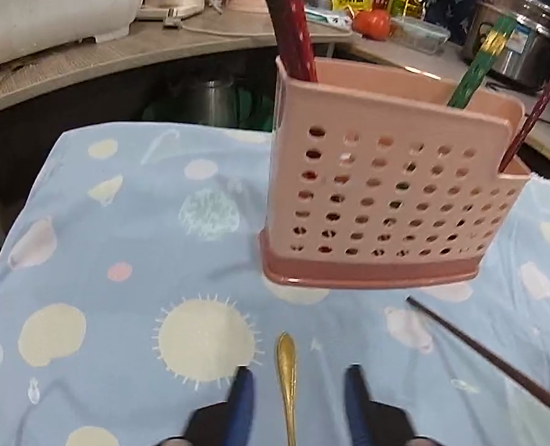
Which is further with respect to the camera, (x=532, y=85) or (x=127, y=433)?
(x=532, y=85)

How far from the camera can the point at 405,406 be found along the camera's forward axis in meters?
0.202

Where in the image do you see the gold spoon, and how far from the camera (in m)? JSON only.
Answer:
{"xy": [290, 420], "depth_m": 0.191}

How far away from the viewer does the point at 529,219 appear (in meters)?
0.346

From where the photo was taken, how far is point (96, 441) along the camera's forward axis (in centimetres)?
16.6

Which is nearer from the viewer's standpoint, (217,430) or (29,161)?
(217,430)

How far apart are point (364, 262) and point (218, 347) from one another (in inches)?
4.57

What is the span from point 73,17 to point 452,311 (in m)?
0.639

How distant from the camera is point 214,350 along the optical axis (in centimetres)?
22.2

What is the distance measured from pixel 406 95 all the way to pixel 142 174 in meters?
0.232

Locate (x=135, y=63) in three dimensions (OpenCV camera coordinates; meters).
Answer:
(-0.200, -0.235, 0.494)

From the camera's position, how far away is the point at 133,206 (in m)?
0.308

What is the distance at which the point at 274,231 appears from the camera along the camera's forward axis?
25.4 centimetres

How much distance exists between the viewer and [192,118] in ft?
2.635

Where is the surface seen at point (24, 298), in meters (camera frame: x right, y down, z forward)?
(-0.184, 0.048, 0.233)

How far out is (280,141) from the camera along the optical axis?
21.4 centimetres

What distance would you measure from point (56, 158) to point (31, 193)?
0.054 m

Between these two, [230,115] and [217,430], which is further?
[230,115]
